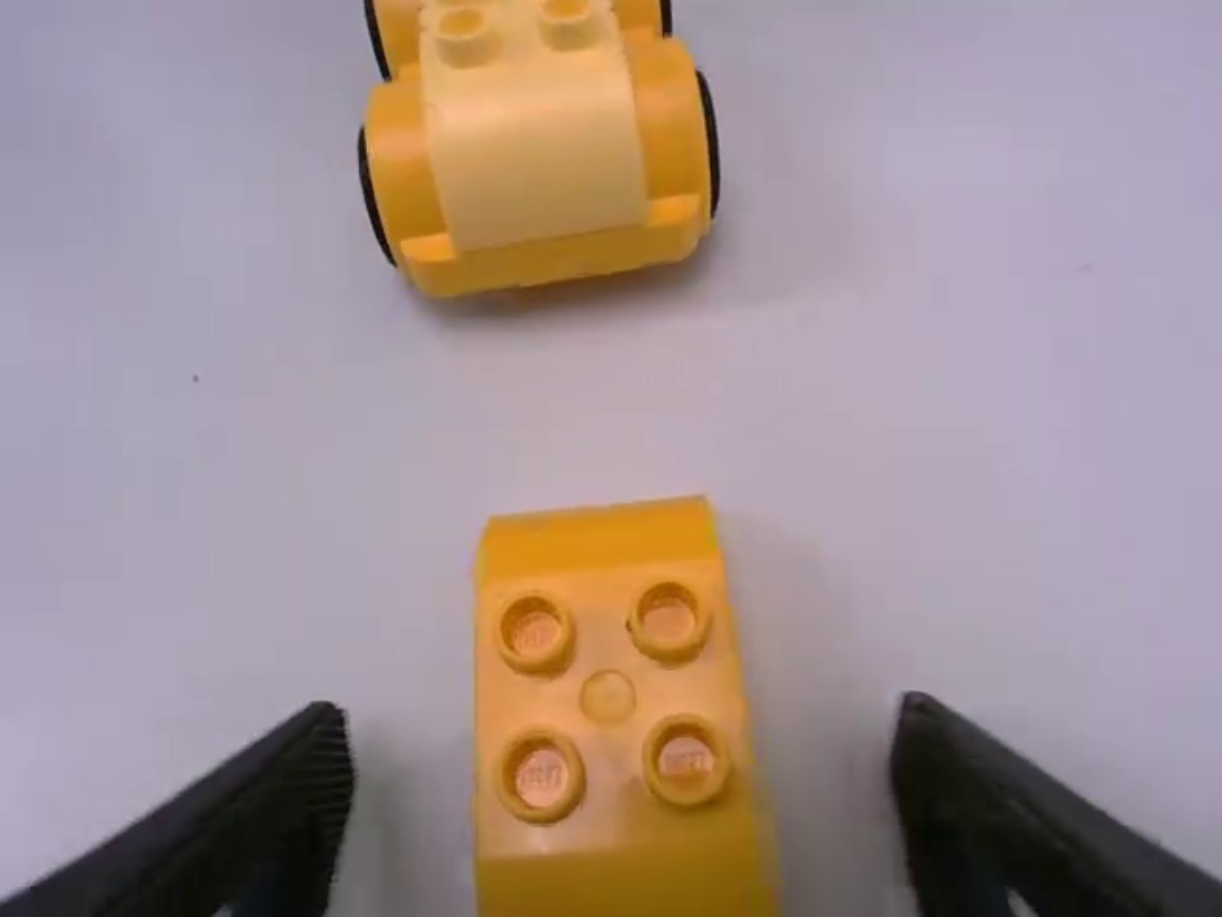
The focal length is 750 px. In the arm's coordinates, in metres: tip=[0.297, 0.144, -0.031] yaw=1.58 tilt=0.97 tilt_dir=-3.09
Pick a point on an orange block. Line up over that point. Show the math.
Orange block: at (608, 698)
Where the gripper would land: (618, 741)
Gap right in the picture ~ 0.000 m
Gap up in the picture ~ 0.003 m
Picture right, in the arm's axes = (cos(yaw), sin(yaw)) = (cos(1.58), sin(1.58)) = (-0.009, 1.000)
Picture up, in the arm's axes = (-sin(yaw), cos(yaw)) = (-1.000, -0.009)
Move = gap right * picture right + gap up * picture up = 0.000 * (-0.009, 1.000) + 0.003 * (-1.000, -0.009) = (-0.003, 0.000) m
Goal = tip + move = (0.297, 0.144) + (-0.003, 0.000) = (0.294, 0.144) m
Distance to move = sqrt((-0.003)**2 + 0.000**2) = 0.003 m
Lined up before moving (within 0.02 m)? 0.003 < 0.02, so yes
